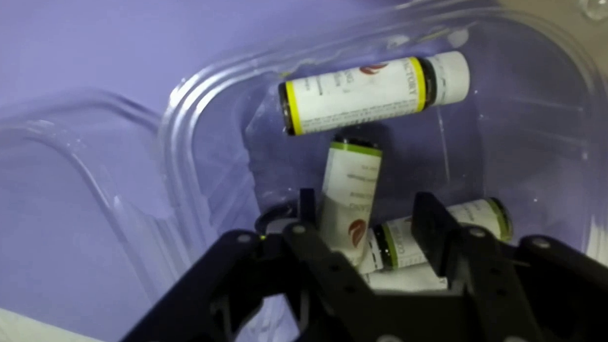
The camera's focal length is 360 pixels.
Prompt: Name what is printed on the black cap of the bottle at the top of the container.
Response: Its cap is white, not black.

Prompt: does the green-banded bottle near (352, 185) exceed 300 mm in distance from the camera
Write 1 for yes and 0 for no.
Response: 0

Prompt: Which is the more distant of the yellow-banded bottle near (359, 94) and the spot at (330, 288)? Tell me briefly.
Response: Probably the yellow-banded bottle near (359, 94).

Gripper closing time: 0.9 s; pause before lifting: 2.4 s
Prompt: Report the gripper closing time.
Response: 0.9 s

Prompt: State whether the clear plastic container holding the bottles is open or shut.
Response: The clear plastic container is open.

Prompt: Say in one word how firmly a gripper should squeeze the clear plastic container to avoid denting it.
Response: Gently

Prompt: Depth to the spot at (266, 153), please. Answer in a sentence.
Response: I'd say 177 mm.

